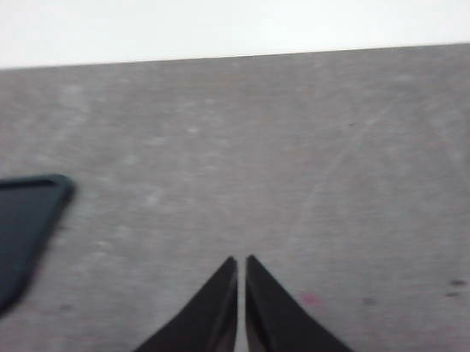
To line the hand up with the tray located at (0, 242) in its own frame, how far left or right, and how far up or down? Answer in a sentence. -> Move 0.188 m to the left and 0.087 m down.
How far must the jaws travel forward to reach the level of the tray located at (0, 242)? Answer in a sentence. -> The tray located at (0, 242) is 0.162 m ahead.
